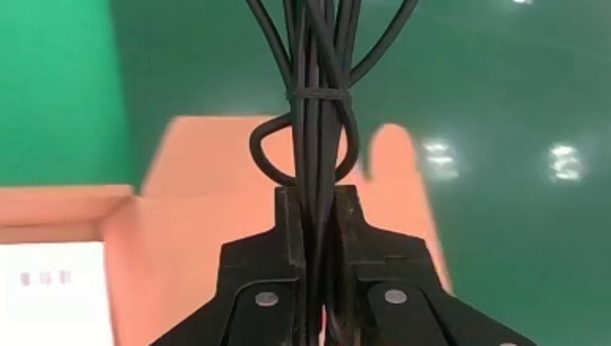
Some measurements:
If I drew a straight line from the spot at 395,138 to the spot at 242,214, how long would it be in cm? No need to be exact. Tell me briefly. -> approx 13 cm
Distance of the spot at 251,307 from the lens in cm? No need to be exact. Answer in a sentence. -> The spot at 251,307 sits about 11 cm away.
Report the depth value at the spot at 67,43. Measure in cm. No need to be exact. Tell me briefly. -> About 44 cm from the camera.
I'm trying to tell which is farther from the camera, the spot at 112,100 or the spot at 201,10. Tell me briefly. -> Probably the spot at 201,10.
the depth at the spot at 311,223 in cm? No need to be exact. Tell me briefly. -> 14 cm.
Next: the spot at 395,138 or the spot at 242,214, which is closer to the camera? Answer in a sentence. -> Pretty sure it's the spot at 242,214.
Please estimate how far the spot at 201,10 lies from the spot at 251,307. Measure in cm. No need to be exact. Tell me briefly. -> Estimated: 46 cm.
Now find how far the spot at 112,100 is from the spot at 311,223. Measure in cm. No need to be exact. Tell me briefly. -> Somewhere around 33 cm.
